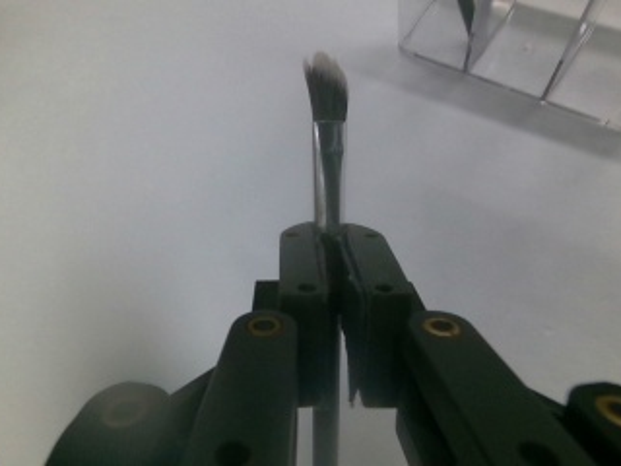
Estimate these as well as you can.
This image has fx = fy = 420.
> what is distance of the surface at 255,385 to the camera
[A] 353 millimeters
[B] 104 millimeters
[C] 192 millimeters
[D] 57 millimeters
D
> Distance from camera: which is greater, the surface at 431,329 or the surface at 152,84?
[A] the surface at 152,84
[B] the surface at 431,329
A
> The surface at 408,39 and the surface at 441,298: which is further from the camera?
[A] the surface at 408,39
[B] the surface at 441,298
A
> depth from camera for the surface at 196,278
[A] 755 millimeters
[B] 212 millimeters
[C] 400 millimeters
[D] 112 millimeters
B
> Between the surface at 408,39 and the surface at 196,278, how far is it?
[A] 703 millimeters
[B] 176 millimeters
[C] 352 millimeters
B
